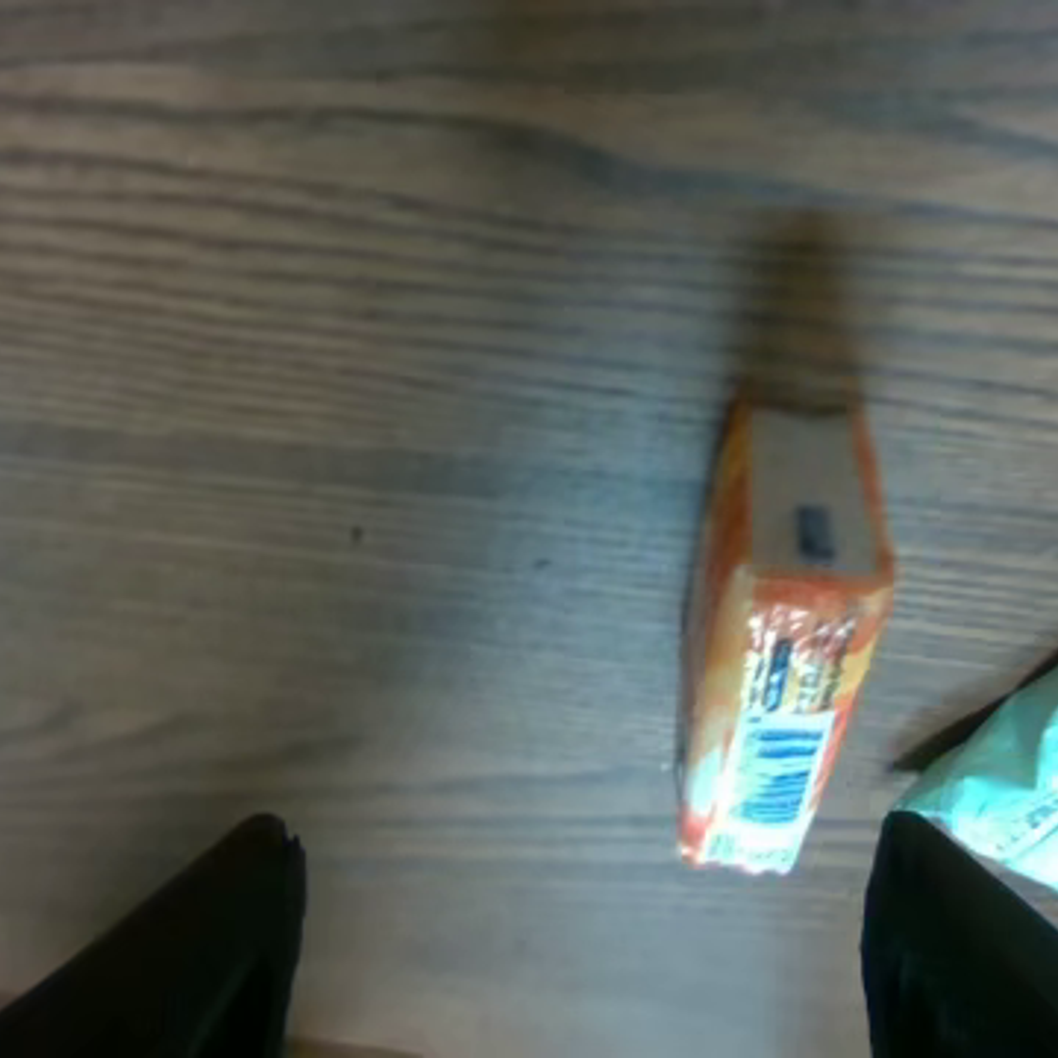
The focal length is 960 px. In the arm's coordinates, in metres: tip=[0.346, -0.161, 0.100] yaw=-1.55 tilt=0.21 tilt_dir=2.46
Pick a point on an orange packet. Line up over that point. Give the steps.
Orange packet: pixel (794, 568)
Going straight down, the gripper lands at: (641, 388)
Error right in the picture ≈ 0.027 m
Error up in the picture ≈ -0.003 m
Picture right, in the arm's axes = (cos(yaw), sin(yaw)) = (cos(-1.55), sin(-1.55)) = (0.021, -1.000)
Picture up, in the arm's axes = (-sin(yaw), cos(yaw)) = (1.000, 0.021)
Move = error right × picture right + error up × picture up = 0.027 × (0.021, -1.000) + (-0.003) × (1.000, 0.021) = (-0.002, -0.027) m
Goal = tip + move = (0.346, -0.161) + (-0.002, -0.027) = (0.344, -0.188) m
Length of the move = √((-0.002)² + (-0.027)²) = 0.027 m
Already lined up (within 0.02 m)? 0.027 ≥ 0.02, so no
